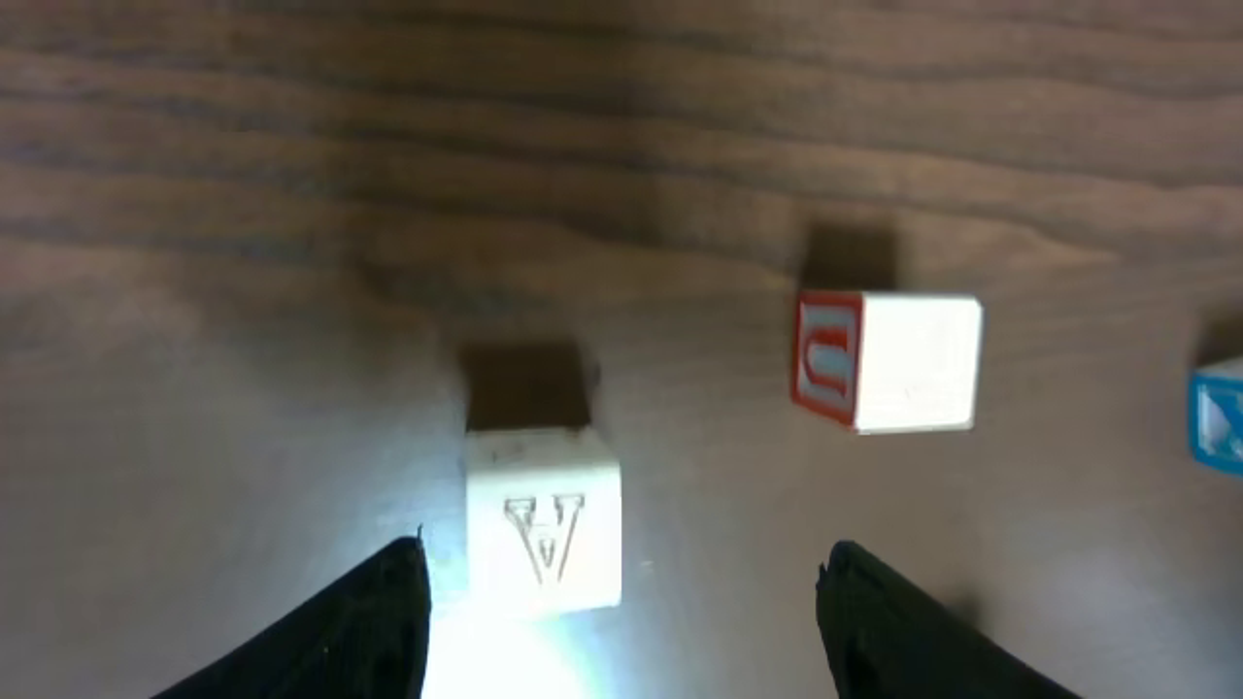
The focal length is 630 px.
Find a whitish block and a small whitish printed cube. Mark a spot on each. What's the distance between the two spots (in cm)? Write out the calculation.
Whitish block: pixel (540, 472), depth ≈ 12.0 cm
Small whitish printed cube: pixel (1214, 397), depth ≈ 19.3 cm
Gap in the image plane ≈ 19.9 cm
Depth gap = 19.3 - 12.0 = 7.3 cm
Straight-line distance = √(gap in the image plane² + depth gap²) = √(19.9² + 7.3²) = 21.2 cm
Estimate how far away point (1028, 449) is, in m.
0.189
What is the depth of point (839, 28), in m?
0.155
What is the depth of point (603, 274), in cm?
14.9
